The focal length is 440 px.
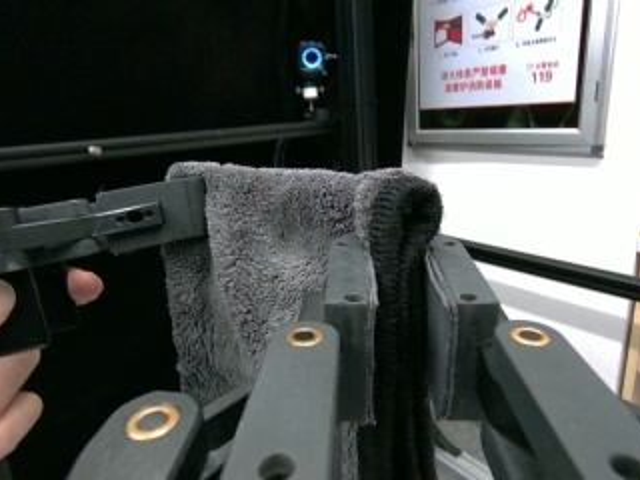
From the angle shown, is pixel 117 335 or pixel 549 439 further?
pixel 117 335

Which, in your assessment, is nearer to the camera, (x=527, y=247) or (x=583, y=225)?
(x=583, y=225)

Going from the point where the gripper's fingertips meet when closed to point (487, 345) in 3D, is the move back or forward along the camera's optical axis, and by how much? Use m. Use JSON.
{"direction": "back", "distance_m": 0.033}

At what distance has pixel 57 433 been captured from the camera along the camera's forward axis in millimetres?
1146

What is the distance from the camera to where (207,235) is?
183 mm

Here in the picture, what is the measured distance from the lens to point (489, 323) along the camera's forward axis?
0.079 metres

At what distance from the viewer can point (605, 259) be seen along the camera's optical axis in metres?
1.092

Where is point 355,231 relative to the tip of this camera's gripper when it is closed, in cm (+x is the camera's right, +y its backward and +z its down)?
(-0.8, -1.4, -0.9)

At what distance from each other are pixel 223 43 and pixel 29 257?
1.093 meters

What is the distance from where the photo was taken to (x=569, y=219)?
1142mm

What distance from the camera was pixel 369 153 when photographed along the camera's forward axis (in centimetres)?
131.2

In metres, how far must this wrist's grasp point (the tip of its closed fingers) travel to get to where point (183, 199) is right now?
0.100

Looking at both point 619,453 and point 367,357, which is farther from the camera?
point 367,357

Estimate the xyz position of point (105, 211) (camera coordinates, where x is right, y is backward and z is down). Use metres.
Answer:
(-0.079, -0.166, -0.011)

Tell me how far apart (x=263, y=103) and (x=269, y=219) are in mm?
1127

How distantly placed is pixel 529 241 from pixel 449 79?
0.553 meters

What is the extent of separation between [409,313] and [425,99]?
1.426 metres

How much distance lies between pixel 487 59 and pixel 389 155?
392 millimetres

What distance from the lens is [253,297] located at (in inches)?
6.52

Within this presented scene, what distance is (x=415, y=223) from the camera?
0.108 metres

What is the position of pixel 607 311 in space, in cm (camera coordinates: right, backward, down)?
(78.8, -112.7, 19.5)

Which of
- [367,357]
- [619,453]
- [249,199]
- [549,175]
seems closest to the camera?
[619,453]

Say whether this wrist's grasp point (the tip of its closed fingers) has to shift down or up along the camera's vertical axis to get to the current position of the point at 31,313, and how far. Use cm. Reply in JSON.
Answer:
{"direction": "down", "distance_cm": 2.0}

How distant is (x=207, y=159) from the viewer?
3.835 feet

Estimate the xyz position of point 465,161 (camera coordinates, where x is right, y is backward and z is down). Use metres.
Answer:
(0.464, -1.352, -0.252)

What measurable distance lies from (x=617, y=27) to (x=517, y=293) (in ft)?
2.517

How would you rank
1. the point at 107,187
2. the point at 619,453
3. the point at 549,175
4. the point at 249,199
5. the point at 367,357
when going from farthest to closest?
the point at 549,175 → the point at 107,187 → the point at 249,199 → the point at 367,357 → the point at 619,453
